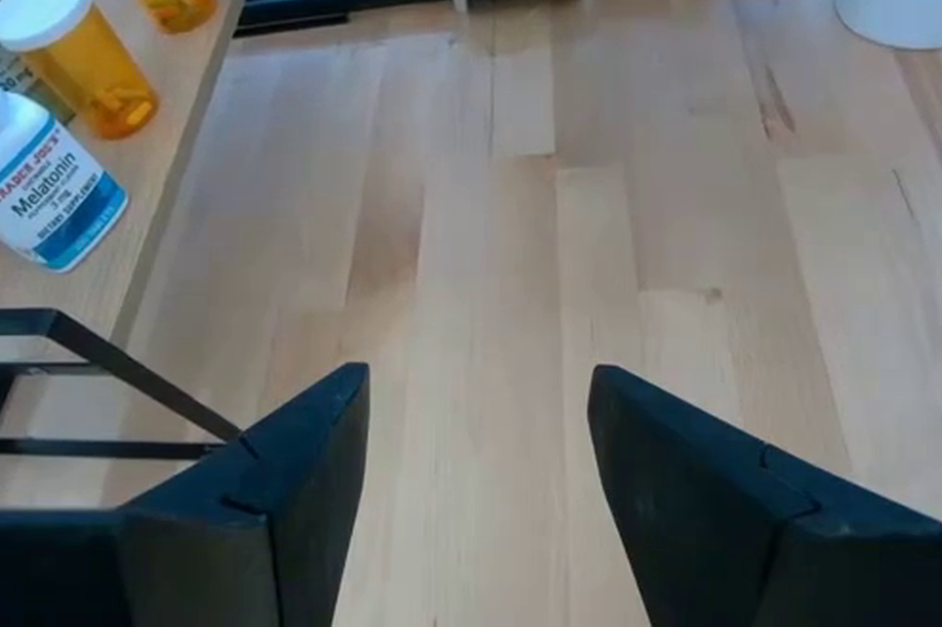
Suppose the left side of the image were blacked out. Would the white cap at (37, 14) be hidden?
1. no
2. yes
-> 2.
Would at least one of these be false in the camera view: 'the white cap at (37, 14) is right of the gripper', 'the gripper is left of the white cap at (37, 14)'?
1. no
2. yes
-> 2.
